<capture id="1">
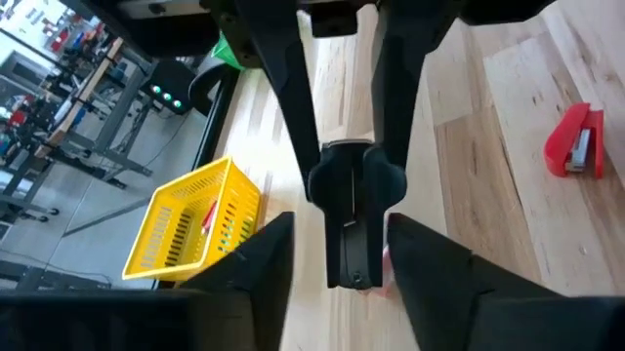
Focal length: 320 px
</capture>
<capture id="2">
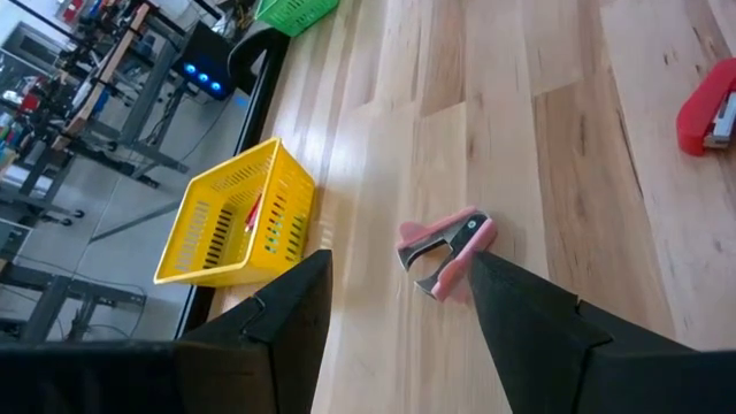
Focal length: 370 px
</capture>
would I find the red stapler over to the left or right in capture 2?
right
